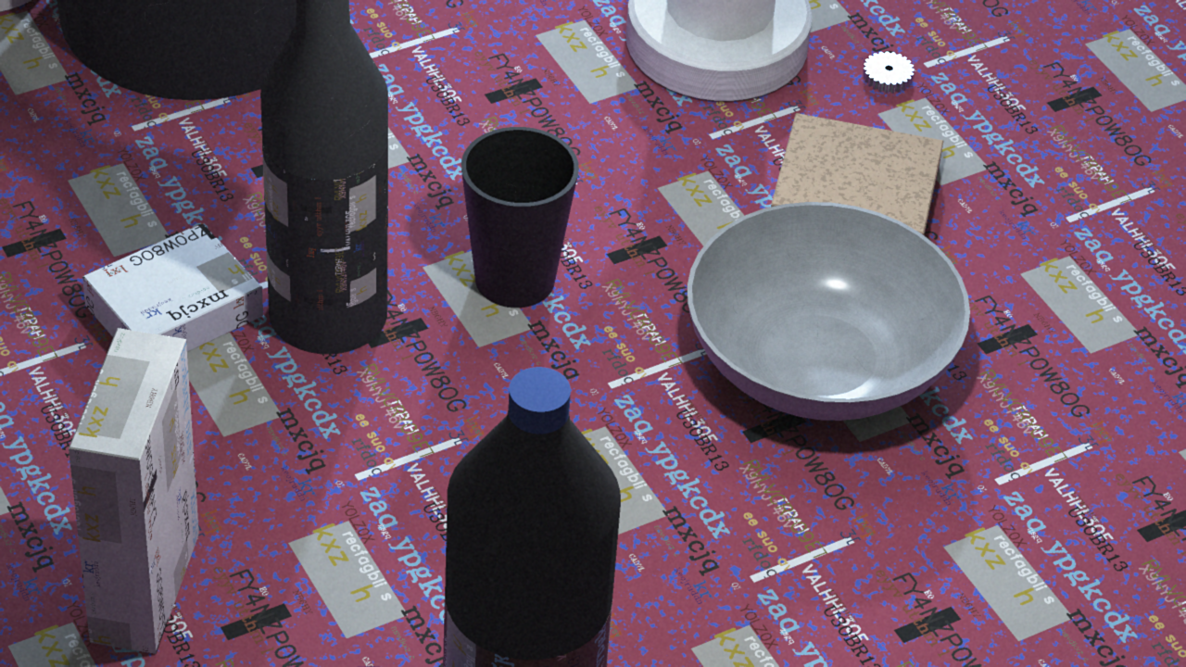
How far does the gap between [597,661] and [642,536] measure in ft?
0.786

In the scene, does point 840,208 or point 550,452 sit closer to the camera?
point 550,452

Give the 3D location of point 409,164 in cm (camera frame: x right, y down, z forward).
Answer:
(-12.4, -11.4, 203.6)

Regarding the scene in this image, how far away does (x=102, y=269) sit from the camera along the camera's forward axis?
1913mm

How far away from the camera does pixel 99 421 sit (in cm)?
163.2

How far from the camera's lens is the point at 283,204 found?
1826 mm

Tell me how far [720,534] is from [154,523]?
352mm

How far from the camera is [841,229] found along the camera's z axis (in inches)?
76.97

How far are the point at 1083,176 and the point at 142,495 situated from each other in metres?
0.746

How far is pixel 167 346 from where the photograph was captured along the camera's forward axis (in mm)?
1674

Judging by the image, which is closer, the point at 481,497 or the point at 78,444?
the point at 481,497

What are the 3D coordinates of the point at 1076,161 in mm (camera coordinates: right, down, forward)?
(332, -118, 2072)

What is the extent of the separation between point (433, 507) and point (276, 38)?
15.92 inches

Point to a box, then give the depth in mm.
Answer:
(176,290), 1903 mm

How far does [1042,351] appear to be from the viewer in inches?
76.45

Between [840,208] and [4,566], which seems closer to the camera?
[4,566]

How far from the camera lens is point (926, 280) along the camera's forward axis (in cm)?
193.4

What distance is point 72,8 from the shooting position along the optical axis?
2.061 metres
